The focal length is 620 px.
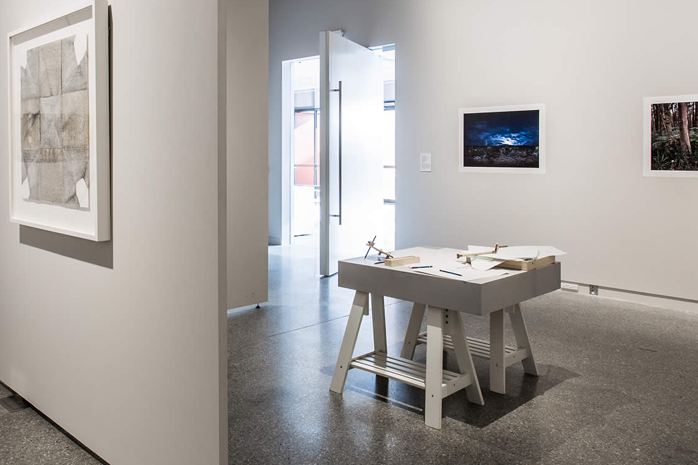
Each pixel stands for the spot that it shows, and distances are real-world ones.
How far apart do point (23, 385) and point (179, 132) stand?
1988 mm

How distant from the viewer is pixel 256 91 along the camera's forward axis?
511 centimetres

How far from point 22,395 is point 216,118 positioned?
87.8 inches

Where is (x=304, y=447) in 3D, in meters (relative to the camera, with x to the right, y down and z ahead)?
(-0.22, 0.96, 2.90)

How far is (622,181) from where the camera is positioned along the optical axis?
589 cm

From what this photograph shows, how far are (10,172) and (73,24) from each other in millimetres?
1014

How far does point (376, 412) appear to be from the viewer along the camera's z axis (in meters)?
3.34

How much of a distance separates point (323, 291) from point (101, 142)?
3.98 metres

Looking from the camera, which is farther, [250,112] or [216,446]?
[250,112]

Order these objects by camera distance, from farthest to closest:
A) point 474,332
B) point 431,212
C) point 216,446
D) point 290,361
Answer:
point 431,212
point 474,332
point 290,361
point 216,446

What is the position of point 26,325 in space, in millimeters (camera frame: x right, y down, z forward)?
(-1708, 493, 3136)

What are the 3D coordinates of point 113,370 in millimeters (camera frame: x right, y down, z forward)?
(-975, 565, 2506)

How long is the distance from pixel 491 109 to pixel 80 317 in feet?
16.3

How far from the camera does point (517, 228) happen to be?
6.54 m

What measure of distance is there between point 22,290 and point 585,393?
3.13 m

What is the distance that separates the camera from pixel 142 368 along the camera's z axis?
2.35 meters

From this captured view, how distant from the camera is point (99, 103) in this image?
235cm

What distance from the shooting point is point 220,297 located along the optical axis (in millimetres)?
2007

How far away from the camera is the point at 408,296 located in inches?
129

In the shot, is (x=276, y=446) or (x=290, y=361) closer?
(x=276, y=446)

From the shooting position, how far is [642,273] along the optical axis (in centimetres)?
591

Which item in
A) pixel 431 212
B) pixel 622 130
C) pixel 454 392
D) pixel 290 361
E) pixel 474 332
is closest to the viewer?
pixel 454 392

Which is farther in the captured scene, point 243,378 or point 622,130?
point 622,130
